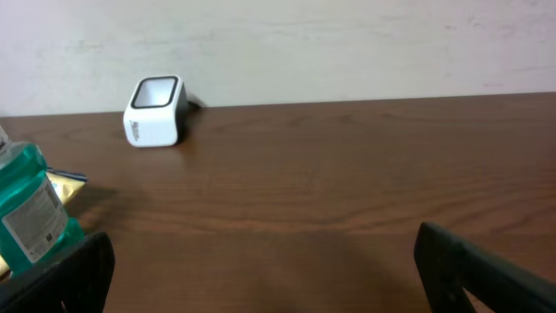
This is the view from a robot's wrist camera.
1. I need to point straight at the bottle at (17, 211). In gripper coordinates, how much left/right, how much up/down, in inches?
The alignment correction needed for the bottle at (17, 211) in the gripper's own frame is 7.8 in to the left and 3.2 in down.
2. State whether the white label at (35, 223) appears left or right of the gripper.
Should be left.
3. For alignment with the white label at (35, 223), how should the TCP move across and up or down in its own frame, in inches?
Shift 7.7 in to the left and 3.9 in down.
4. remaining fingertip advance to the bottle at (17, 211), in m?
0.127 m.
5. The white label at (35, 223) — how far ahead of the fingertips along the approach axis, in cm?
Still 13.5 cm.
